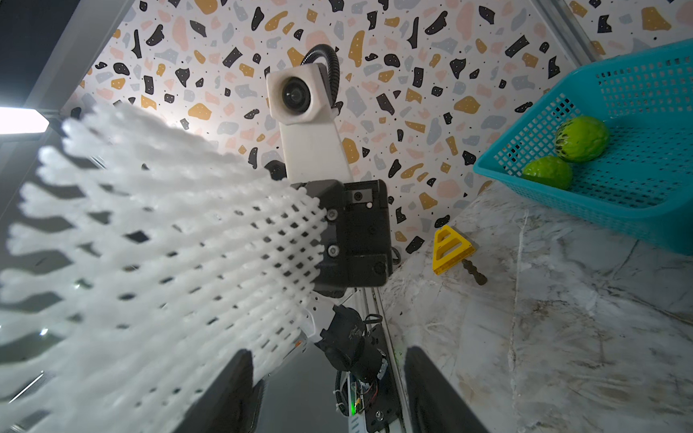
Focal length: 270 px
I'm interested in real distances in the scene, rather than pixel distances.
Distance (pixel (63, 349), pixel (582, 294))	49.4 centimeters.
pixel (275, 80) distance from lens	16.3 centimeters.
true distance pixel (53, 370) to pixel (534, 167)	60.8 centimeters.
